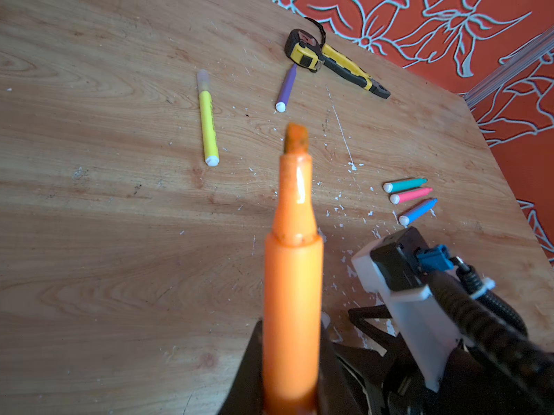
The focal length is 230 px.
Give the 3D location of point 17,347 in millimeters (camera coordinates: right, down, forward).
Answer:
(-177, 89, 168)

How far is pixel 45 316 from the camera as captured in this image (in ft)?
0.58

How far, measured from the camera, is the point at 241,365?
0.07 meters

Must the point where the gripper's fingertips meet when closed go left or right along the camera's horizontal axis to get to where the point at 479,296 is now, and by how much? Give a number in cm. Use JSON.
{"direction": "right", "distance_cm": 11.9}

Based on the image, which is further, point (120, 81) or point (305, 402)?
point (120, 81)

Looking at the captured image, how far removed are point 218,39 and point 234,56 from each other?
1.45 inches

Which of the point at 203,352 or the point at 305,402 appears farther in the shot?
the point at 203,352

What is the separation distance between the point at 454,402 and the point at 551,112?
847mm

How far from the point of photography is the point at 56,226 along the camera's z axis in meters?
0.20

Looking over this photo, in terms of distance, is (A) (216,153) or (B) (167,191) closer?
(B) (167,191)

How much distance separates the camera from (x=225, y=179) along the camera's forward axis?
278 millimetres

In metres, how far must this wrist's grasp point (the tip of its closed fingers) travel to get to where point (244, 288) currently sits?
0.15

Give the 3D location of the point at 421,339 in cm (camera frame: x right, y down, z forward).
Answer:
(9.9, 8.4, 15.9)

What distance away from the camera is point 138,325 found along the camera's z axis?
0.20 meters

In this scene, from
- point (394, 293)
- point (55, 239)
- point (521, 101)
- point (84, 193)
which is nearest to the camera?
point (394, 293)

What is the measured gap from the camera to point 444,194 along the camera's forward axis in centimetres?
45.6

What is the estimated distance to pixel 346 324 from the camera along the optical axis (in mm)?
268

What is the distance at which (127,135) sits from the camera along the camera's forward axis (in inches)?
9.91

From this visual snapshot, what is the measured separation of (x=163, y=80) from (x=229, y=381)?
0.32 metres

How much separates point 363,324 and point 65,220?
0.990ft

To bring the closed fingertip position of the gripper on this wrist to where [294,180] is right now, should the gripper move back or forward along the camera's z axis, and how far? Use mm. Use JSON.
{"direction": "back", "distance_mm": 40}

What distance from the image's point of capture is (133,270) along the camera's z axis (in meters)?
0.21

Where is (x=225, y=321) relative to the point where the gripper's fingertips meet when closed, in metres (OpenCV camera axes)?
(-0.049, 0.051, 0.127)

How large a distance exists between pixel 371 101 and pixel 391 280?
43.3 cm

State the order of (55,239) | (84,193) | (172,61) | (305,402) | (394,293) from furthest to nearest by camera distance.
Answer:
(172,61), (84,193), (55,239), (394,293), (305,402)

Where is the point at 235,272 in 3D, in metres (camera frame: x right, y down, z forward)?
(-0.042, 0.062, 0.242)
